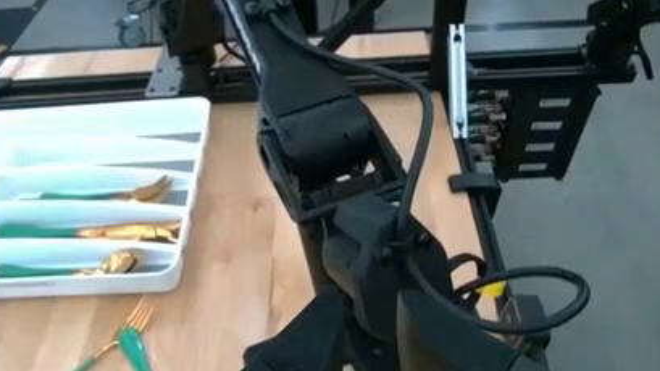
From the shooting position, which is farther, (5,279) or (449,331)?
(5,279)

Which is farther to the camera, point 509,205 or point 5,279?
point 509,205

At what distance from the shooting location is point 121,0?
9.929 feet

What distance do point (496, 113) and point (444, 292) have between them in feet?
1.925

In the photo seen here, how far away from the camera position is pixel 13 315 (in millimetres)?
545

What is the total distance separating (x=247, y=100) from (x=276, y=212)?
238 millimetres

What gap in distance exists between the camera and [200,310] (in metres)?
0.538

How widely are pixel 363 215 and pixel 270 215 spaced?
342 mm

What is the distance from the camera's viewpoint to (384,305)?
288 millimetres

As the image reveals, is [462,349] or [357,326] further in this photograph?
[357,326]

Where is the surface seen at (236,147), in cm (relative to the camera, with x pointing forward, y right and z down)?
(72.5, -12.9, -5.1)

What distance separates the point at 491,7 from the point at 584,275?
1.704 meters

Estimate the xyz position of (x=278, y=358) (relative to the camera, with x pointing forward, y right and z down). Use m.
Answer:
(0.073, -0.007, 0.025)

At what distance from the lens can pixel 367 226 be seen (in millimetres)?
292

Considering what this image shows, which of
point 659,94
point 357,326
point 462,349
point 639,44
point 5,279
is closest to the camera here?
point 462,349

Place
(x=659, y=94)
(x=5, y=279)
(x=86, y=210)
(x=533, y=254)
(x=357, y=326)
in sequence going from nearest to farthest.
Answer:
1. (x=357, y=326)
2. (x=5, y=279)
3. (x=86, y=210)
4. (x=533, y=254)
5. (x=659, y=94)

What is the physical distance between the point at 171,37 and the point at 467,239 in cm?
47.6

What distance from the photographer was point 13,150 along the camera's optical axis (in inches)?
26.89

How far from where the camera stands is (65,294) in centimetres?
54.0

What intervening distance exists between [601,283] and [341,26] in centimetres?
121.2

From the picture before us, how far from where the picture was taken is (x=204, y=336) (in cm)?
51.7

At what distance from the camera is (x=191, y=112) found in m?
0.731

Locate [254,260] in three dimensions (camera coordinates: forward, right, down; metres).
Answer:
(0.583, -0.085, 0.085)
